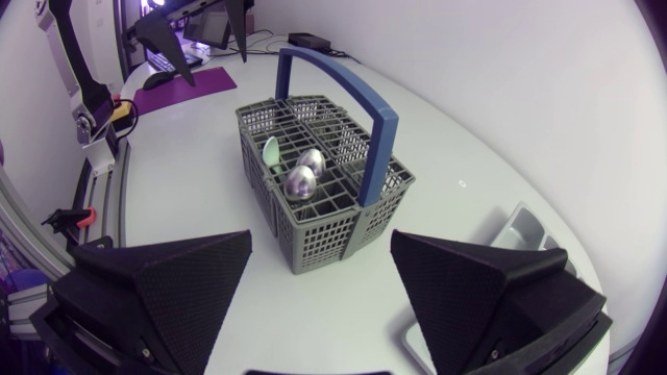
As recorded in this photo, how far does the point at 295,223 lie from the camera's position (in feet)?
0.641

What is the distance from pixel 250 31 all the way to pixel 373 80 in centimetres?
176.7

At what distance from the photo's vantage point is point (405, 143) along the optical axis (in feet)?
1.719

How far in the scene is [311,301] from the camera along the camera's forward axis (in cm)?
25.4

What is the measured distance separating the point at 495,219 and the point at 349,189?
36.0 cm

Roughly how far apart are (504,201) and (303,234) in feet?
1.576

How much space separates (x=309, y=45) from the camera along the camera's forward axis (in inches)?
38.73

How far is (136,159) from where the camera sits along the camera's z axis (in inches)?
15.04

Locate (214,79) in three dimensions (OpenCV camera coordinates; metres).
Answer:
(-0.368, -0.322, 0.687)

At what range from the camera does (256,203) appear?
1.152 feet

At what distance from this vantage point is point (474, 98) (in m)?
0.593

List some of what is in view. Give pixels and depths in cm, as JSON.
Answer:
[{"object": "blue handle", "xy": [353, 85], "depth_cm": 18.0}]

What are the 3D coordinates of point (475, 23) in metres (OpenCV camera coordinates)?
(0.446, -0.448, 0.480)

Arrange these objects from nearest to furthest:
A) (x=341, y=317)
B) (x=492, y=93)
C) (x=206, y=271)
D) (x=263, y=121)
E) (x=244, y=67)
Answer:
(x=206, y=271)
(x=341, y=317)
(x=263, y=121)
(x=492, y=93)
(x=244, y=67)

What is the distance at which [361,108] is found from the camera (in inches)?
24.38

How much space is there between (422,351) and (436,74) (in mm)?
776

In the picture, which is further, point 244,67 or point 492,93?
point 244,67

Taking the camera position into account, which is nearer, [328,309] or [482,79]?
[328,309]
